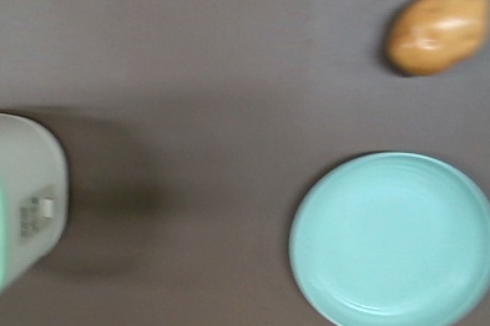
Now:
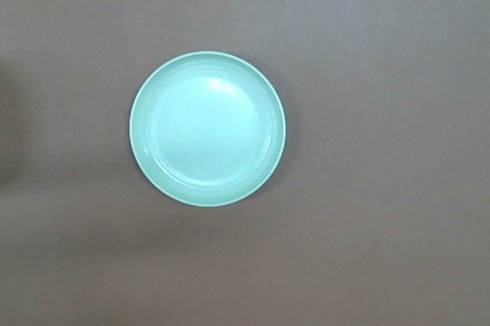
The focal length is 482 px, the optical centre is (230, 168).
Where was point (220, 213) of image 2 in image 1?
out of view
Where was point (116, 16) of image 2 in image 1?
[292, 90]
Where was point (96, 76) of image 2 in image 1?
[255, 160]
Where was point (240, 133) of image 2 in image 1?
[429, 254]
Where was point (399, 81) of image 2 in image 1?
out of view
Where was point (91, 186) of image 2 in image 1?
[228, 288]
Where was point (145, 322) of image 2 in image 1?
out of view
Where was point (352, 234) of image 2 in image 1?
out of view
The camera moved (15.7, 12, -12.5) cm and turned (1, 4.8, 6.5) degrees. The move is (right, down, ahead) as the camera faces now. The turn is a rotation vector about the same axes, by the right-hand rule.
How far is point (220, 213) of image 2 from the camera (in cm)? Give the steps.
In image 1: out of view, so can't triangulate
Depth by eye ≈ 65.8 cm
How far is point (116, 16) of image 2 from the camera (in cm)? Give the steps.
In image 1: (292, 90)
Lens distortion: small
With the camera's turn undone = (292, 90) rotated by (-1, -4.8, -6.5) degrees = (243, 95)
Shift in x = 243 - 116 = 127 px
Pixels from centre = 243 - 230 = 13 px
Depth = (focal length * move right - pixels from centre * move ahead) / shift = (482 * 15.7 - 13 * (-12.5)) / 127 = (7567.4 - (-162.5)) / 127 = 7729.9 / 127 = 60.9 cm
